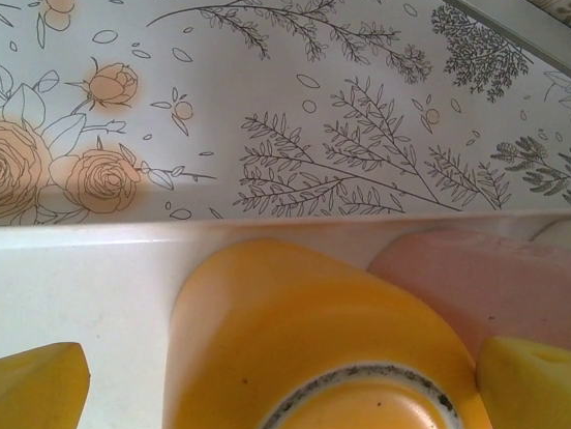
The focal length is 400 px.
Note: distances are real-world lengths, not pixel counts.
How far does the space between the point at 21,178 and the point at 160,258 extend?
0.207 ft

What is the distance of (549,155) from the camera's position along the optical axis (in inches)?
8.50

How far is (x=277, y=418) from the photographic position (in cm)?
7.8

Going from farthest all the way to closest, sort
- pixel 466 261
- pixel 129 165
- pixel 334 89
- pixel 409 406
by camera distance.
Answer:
pixel 334 89, pixel 129 165, pixel 466 261, pixel 409 406

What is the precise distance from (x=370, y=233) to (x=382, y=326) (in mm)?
105

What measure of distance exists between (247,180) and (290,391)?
111 mm

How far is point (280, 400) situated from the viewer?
79mm

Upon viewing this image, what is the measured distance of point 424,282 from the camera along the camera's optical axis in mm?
153

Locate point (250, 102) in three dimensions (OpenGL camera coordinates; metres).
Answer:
(-0.015, 0.049, -0.176)

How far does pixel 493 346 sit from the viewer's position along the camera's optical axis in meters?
0.088

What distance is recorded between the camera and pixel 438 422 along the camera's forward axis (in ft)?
0.281

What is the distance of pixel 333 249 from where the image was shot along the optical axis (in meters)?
0.185

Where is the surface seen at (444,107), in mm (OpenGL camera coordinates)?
(78, 53, -200)

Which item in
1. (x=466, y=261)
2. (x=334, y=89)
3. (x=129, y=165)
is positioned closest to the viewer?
(x=466, y=261)

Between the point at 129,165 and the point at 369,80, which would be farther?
the point at 369,80

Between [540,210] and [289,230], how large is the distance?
5.18 inches

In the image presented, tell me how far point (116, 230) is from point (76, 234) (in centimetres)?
1.5

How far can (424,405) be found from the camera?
0.084m

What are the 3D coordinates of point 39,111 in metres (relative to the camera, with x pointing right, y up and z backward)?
(-0.098, 0.041, -0.156)

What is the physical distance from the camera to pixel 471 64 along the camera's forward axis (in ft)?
0.665

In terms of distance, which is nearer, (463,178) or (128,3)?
(128,3)

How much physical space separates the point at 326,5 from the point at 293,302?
0.150 metres
